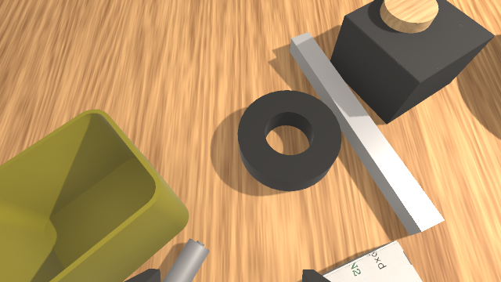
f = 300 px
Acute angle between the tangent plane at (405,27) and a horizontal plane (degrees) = 90
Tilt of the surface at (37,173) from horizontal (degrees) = 90
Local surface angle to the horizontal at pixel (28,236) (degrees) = 90
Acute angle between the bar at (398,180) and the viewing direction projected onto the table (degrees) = 21
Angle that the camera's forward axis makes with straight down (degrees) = 26
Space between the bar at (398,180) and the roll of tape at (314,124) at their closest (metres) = 0.007
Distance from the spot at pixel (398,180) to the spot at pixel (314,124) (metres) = 0.062
